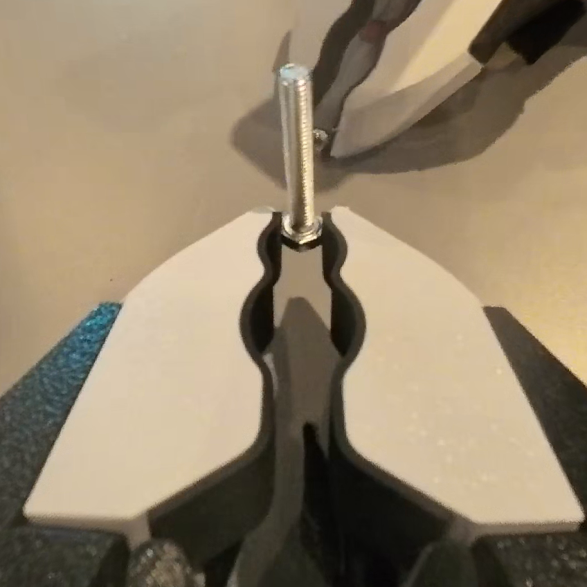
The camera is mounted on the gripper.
- Given point (289, 524) and point (14, 262), return the one farther from the camera.
- point (14, 262)
- the depth at point (223, 203)?
- 7.6 inches
- Quick one: depth of point (535, 532)?
- 2.6 inches
